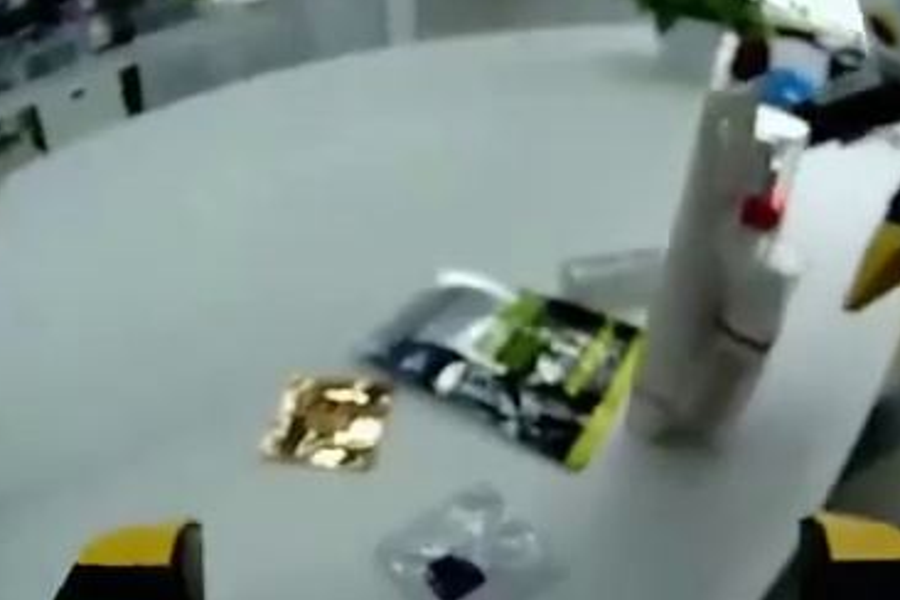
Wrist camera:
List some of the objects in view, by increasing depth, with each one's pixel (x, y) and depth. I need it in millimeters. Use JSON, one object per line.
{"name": "white bottle", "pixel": [761, 274], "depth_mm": 195}
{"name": "white bottle", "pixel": [684, 306], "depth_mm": 211}
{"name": "gold foil packet", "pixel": [320, 421], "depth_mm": 279}

